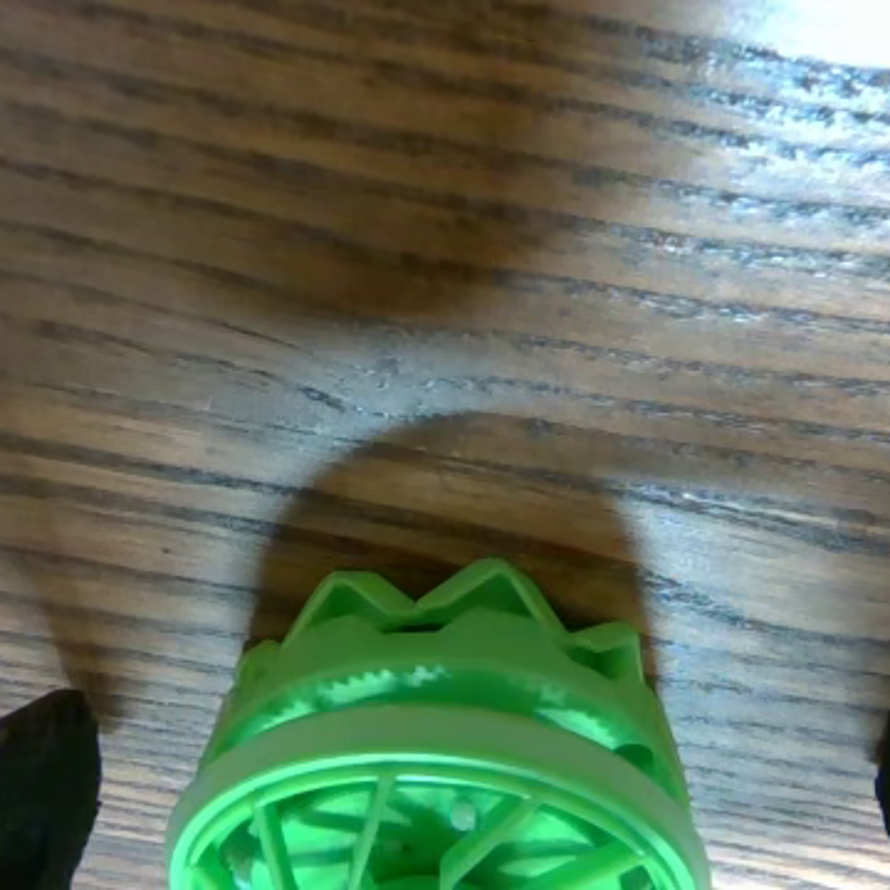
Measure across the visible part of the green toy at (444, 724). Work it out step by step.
True size ~ 4.3 cm
Edge pixels: (218, 724), (666, 724)
Size in pixels = 666 - 218 = 448 px
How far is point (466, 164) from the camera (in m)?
0.063
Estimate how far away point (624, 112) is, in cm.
6.0
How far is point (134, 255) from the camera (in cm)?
6.8
